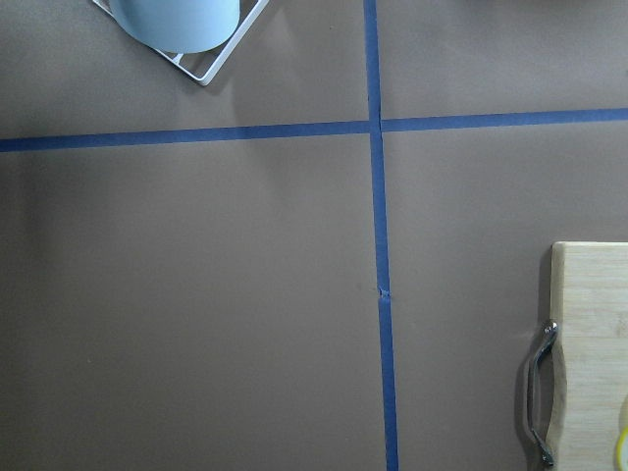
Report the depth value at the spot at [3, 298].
approx. 14.2 in
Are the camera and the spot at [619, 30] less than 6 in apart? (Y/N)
N
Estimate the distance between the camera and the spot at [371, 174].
approx. 14.3 in
